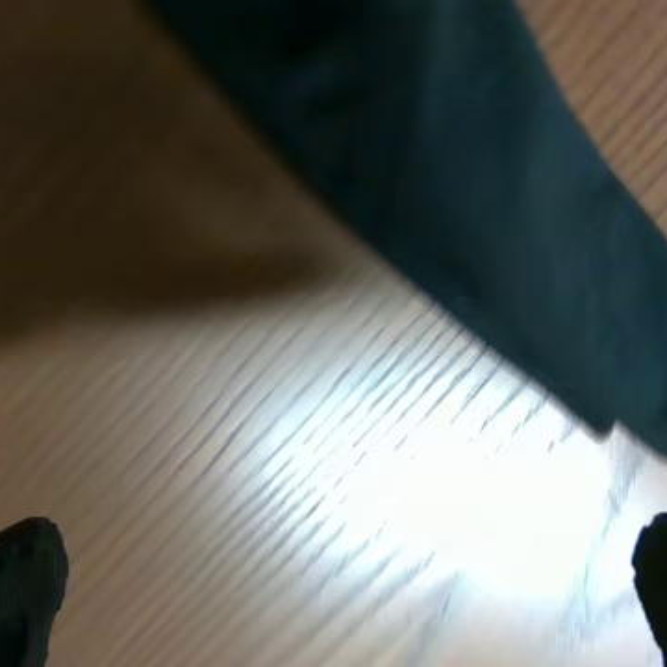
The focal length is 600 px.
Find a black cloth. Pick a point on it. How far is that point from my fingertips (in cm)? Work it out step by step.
Where the fingertips would meet: at (347, 547), depth ≈ 9.5 cm
Black cloth: at (399, 93), depth ≈ 14.1 cm
Ahead = object depth - fingertip depth = 14.1 - 9.5 = 4.6 cm
Right of the fingertips ≈ 1.2 cm
Down from the fingertips ≈ -9.0 cm
Total distance = sqrt(ahead^2 + right^2 + down^2) = sqrt(4.6^2 + 1.2^2 + (-9.0)^2) = 10.2 cm
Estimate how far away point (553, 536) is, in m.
0.179
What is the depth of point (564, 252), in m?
0.159
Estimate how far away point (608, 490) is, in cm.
18.0
